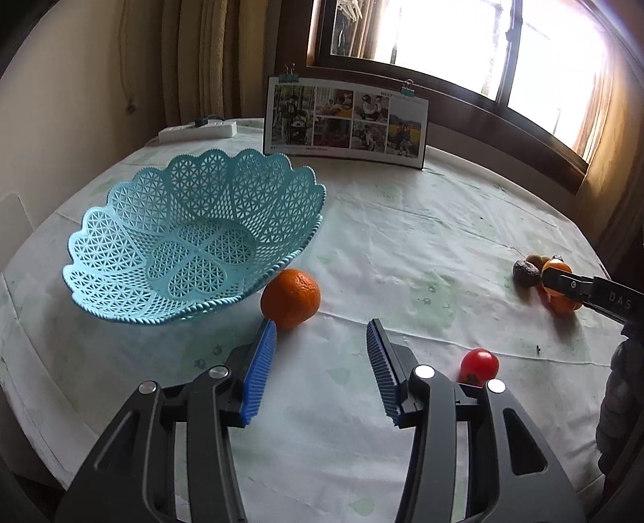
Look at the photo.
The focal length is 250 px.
[request] From the viewpoint of this shot, is the spot at pixel x=424, y=357 under 200 mm away? Reply YES or NO.
[reply] YES.
[request] The spot at pixel x=177, y=194 is how far from the camera? Use a full sentence.
[reply] The spot at pixel x=177, y=194 appears at a camera distance of 235 mm.
[request] Let me know the depth of the spot at pixel x=458, y=391. Use a full sentence.
[reply] The spot at pixel x=458, y=391 sits 67 mm from the camera.
[request] Distance of the spot at pixel x=188, y=322 from the lens? Use a full sentence.
[reply] From the viewpoint of this photo, the spot at pixel x=188, y=322 is 155 mm away.
[request] What depth does the camera see the spot at pixel x=359, y=286 at? Use a full sentence.
[reply] As far as I can tell, the spot at pixel x=359, y=286 is 198 mm from the camera.
[request] From where the camera is, is the spot at pixel x=182, y=138 the more distant one compared to the spot at pixel x=267, y=186? Reply YES or NO.
[reply] YES.
